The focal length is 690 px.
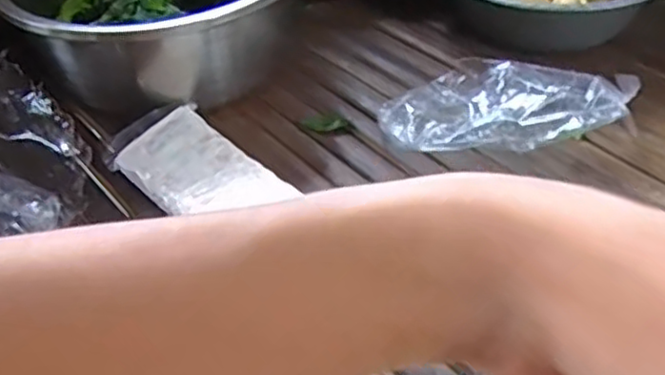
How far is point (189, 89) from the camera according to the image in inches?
23.38

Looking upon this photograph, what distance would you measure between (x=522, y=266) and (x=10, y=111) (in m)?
0.558

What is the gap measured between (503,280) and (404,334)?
3.0 cm

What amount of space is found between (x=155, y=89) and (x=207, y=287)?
1.516 feet

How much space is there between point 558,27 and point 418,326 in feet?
2.009

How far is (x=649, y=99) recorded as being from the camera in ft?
2.108

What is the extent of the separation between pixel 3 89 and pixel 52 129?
60mm

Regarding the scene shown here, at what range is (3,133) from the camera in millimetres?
599

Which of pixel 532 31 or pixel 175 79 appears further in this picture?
pixel 532 31

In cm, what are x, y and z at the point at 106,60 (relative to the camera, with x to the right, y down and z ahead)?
(-19.9, -11.1, 58.3)

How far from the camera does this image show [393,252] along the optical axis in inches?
6.64

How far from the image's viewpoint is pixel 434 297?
0.566 feet

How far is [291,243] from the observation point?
0.171 m

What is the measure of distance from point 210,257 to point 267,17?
456mm

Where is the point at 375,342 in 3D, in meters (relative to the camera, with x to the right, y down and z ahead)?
(0.011, 0.039, 0.182)

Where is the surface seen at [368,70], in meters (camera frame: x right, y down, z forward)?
(0.035, -0.118, 0.690)

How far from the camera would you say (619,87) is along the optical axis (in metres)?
0.588

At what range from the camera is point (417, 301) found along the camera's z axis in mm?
174

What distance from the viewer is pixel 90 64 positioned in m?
0.593
